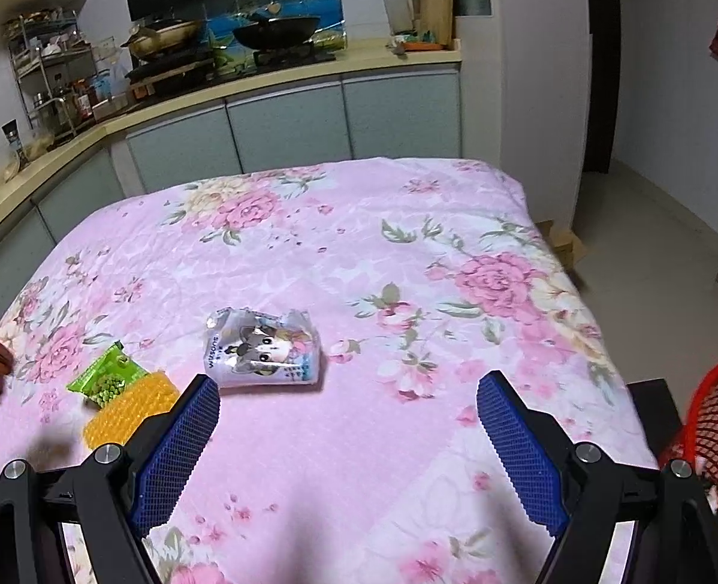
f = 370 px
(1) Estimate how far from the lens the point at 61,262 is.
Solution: 38.6 cm
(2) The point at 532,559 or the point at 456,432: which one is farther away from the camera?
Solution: the point at 456,432
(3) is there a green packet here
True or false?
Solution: true
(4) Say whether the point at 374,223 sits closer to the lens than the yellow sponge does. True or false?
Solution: false
